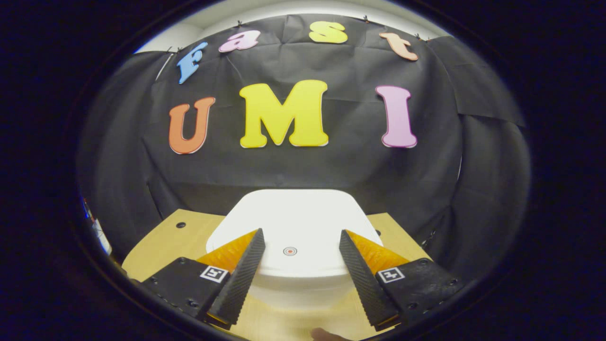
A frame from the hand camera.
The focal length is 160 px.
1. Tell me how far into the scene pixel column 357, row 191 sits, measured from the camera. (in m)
Around 0.589 meters.
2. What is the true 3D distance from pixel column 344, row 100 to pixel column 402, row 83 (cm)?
Around 30.4 centimeters.
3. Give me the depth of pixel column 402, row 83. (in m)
Around 0.421 meters.
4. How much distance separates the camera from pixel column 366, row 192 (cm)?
Around 59.3 centimeters.
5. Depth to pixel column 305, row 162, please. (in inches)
Around 22.3 inches.
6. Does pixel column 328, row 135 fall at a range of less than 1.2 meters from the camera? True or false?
True.
